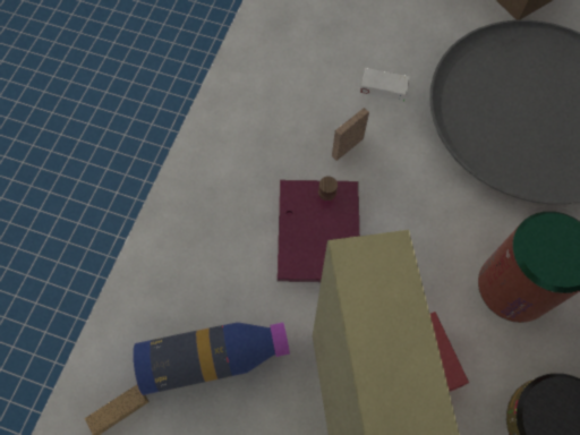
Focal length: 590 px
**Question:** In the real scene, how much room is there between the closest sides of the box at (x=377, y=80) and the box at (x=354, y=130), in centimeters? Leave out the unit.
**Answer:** 6

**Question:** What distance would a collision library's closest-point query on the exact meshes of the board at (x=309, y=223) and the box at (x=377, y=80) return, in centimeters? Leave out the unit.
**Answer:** 12

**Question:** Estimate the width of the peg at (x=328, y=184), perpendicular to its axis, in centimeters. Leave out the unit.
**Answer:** 2

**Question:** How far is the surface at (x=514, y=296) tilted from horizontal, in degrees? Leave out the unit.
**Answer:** 90

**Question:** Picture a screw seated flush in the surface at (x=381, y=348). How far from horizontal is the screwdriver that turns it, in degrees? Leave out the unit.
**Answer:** 90

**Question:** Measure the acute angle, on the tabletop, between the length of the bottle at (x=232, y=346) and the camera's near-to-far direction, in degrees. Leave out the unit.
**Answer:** 78

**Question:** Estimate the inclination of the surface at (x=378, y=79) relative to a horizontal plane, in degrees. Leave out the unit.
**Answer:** 0

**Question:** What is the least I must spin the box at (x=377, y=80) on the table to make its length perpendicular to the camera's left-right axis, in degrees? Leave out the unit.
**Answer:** 77

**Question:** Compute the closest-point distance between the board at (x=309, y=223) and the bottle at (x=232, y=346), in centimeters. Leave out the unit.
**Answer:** 5

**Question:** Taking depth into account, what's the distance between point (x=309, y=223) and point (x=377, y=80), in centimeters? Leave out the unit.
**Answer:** 19

